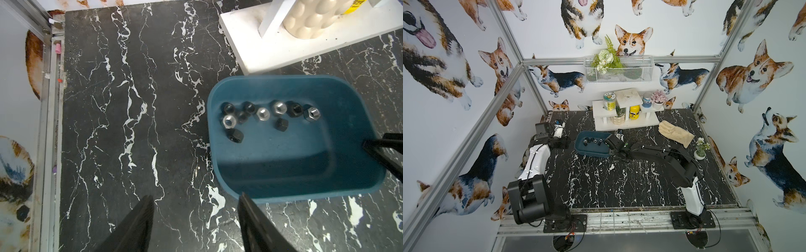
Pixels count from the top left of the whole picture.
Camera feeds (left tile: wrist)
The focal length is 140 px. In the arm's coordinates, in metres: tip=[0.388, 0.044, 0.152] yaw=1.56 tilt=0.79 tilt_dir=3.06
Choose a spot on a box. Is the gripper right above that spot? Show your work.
Box: at (283, 157)
Spot straight below the gripper: (191, 184)
Gap right in the picture ≈ 0.163 m
Gap up in the picture ≈ 0.040 m
Picture right, in the arm's axes = (cos(yaw), sin(yaw)) = (cos(1.56), sin(1.56)) = (0.011, 1.000)
Picture up, in the arm's axes = (-sin(yaw), cos(yaw)) = (-1.000, 0.011)
Move = gap right × picture right + gap up × picture up = 0.163 × (0.011, 1.000) + 0.040 × (-1.000, 0.011) = (-0.038, 0.163) m
Goal = tip + move = (0.388, 0.044) + (-0.038, 0.163) = (0.350, 0.207) m
Distance to move = √((-0.038)² + 0.163²) = 0.167 m
Lined up (within 0.02 m)? 0.167 ≥ 0.02, so no
